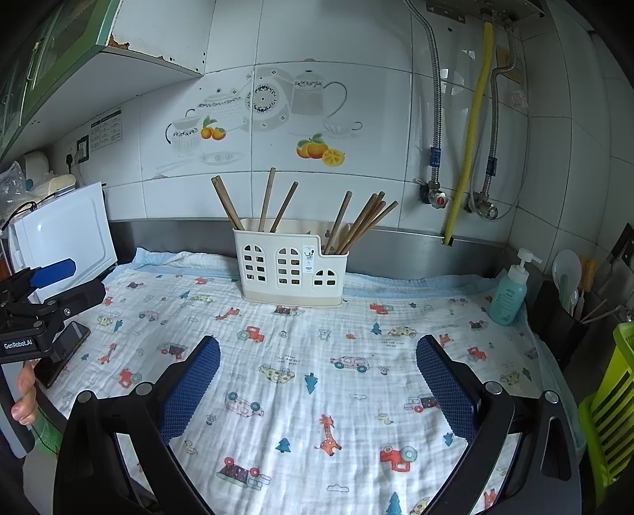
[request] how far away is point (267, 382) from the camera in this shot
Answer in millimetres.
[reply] 295 millimetres.
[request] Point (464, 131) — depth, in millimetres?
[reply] 397 millimetres.
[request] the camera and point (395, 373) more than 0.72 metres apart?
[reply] No.
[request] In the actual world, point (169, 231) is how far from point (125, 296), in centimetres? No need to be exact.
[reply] 21 centimetres.
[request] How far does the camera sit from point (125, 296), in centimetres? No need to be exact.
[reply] 42 centimetres.
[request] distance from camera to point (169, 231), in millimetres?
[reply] 543 millimetres.
